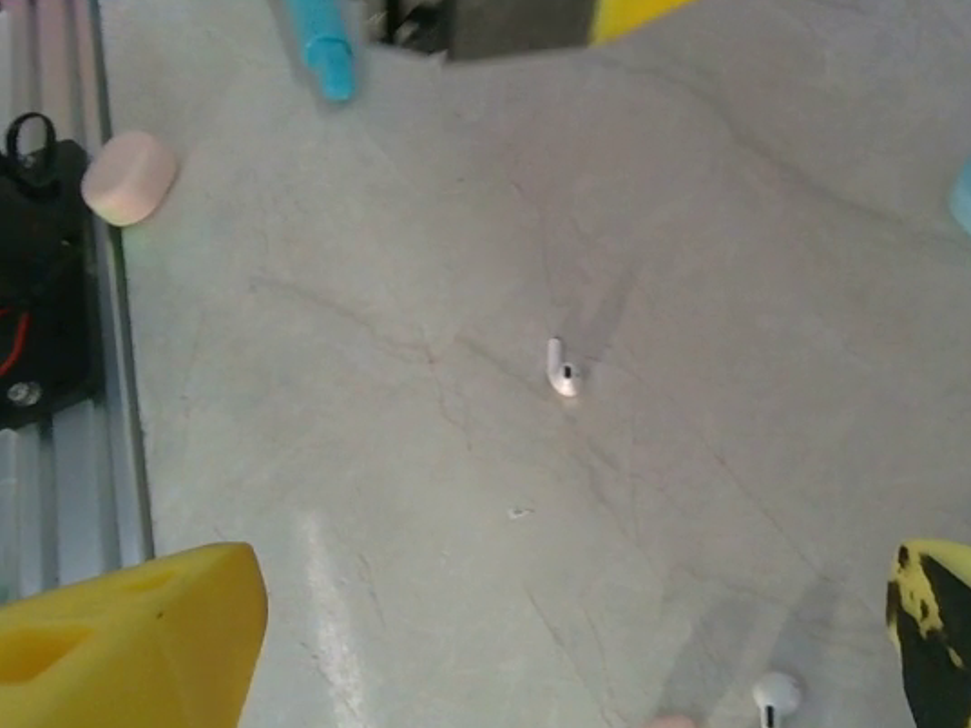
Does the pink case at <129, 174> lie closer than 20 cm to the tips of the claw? no
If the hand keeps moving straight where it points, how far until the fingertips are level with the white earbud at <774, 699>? Approximately 10.2 cm.
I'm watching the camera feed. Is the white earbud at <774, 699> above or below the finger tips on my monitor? Below.
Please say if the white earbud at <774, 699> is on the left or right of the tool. Right.
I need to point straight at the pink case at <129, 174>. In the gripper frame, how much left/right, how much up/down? 26.5 cm left / 4.1 cm down.
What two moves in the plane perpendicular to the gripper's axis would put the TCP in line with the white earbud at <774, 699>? 7.5 cm right / 16.9 cm down.
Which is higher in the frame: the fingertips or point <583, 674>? The fingertips.
